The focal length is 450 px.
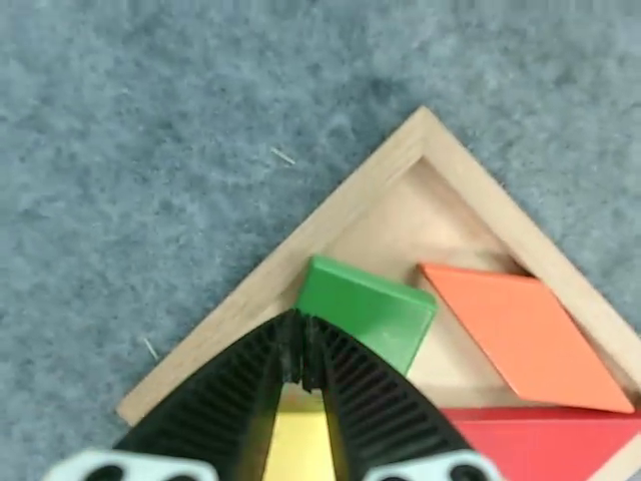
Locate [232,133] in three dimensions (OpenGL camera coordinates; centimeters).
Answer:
(-2.8, 3.0, -12.8)

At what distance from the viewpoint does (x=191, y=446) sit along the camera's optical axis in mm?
79

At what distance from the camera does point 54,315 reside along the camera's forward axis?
13.1 cm

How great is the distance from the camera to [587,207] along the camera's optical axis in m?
0.135

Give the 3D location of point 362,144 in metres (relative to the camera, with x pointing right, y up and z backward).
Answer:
(0.009, 0.028, -0.130)

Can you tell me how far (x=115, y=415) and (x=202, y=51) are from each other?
0.109 metres

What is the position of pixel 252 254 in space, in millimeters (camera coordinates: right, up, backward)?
(-23, -4, -132)

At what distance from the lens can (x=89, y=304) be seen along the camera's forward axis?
131mm

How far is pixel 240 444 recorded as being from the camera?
0.266 ft

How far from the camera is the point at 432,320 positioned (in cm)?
12.1

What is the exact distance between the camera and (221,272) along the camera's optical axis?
132 mm

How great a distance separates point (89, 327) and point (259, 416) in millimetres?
69

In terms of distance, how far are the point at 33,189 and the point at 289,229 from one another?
0.238 ft

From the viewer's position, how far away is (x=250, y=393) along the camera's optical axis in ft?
0.308

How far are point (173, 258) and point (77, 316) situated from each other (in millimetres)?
32

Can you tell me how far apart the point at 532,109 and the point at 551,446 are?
9.8cm

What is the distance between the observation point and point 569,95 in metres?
0.131

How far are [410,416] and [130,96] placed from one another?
0.359 ft
